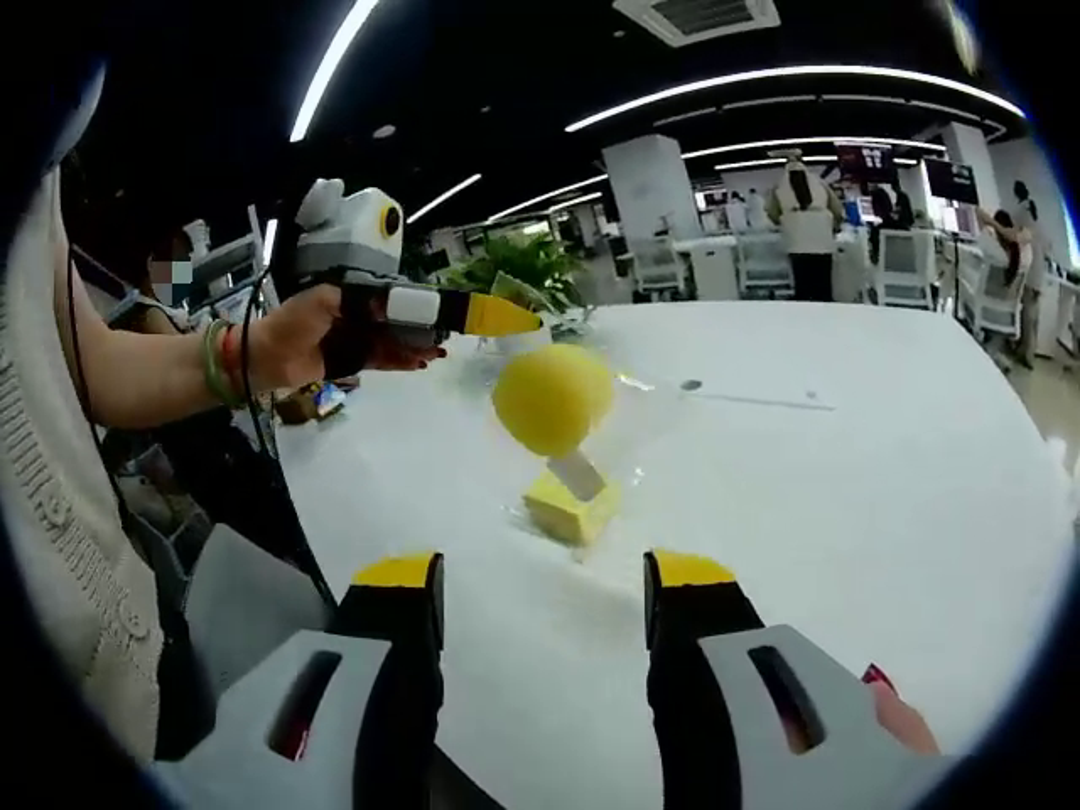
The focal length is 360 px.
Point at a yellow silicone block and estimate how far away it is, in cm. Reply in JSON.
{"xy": [571, 522], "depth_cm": 33.7}
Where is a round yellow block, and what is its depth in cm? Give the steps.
Location: (552, 395)
Edge pixels: (514, 437), (589, 351)
Size in the image = √((589 − 514)² + (437 − 351)²) = 114 px
Real size ≈ 7.9 cm
Depth = focal length × real size ÷ size in the image = 360 × 7.9 ÷ 114 = 24.9 cm
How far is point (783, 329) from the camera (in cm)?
67.6
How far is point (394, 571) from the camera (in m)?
0.089
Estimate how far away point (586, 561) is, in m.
0.320
